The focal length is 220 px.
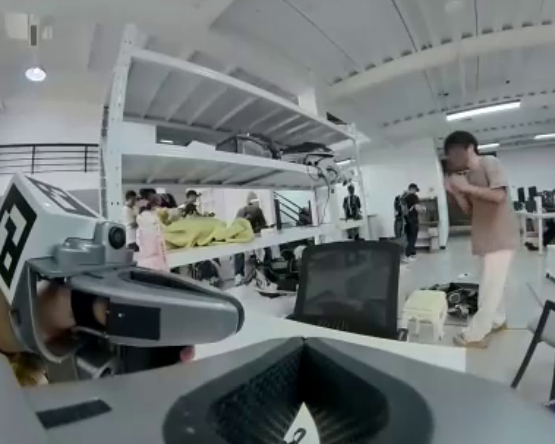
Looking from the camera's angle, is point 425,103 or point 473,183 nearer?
point 473,183

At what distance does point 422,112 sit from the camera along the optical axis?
3453 millimetres

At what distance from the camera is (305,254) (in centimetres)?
112.0

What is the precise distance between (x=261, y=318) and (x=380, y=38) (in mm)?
2829

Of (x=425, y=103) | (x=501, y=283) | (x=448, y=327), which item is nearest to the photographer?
(x=501, y=283)

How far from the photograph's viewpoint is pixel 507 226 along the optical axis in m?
1.030

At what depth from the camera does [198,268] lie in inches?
129.41

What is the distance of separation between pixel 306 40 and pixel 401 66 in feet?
3.799

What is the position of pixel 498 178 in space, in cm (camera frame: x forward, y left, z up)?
(101.6, -142.3, 30.6)

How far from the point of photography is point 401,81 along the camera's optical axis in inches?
101.76

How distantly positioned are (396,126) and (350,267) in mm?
4345

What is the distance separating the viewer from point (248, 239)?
1052 millimetres

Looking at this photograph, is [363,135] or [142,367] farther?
[363,135]

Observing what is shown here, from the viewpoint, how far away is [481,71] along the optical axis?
1.990 meters

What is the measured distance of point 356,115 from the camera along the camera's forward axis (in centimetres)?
368.2

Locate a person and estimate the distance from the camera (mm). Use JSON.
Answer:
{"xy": [479, 214], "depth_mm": 1188}

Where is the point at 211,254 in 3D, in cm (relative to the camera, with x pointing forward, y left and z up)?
(93.1, 28.4, -13.6)

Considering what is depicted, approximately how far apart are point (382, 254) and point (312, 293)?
38.3 centimetres
